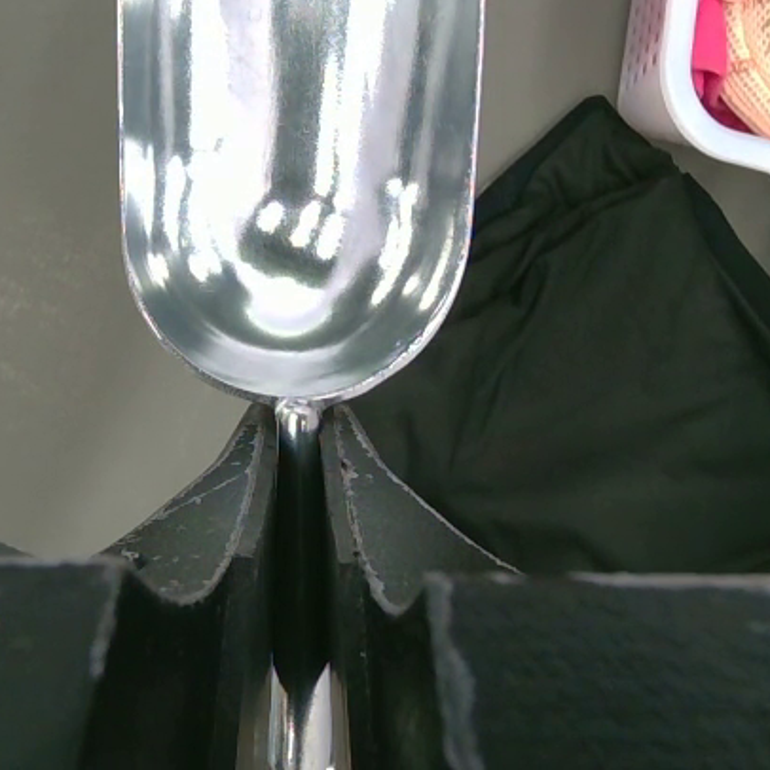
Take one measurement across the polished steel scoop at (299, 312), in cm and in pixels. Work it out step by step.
Real span ≈ 5.0 cm
Edges: (143, 312), (444, 312)
Apparent span = 444 - 143 = 301 px
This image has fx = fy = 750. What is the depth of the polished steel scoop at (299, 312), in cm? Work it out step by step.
Depth = focal length × real span / apparent span = 750 × 5.0 / 301 = 12.5 cm
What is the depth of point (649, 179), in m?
0.38
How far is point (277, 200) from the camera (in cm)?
12.4
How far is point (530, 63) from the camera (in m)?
0.41
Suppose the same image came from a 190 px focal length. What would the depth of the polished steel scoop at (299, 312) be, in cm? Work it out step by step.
Depth = focal length × real span / apparent span = 190 × 5.0 / 301 = 3.2 cm
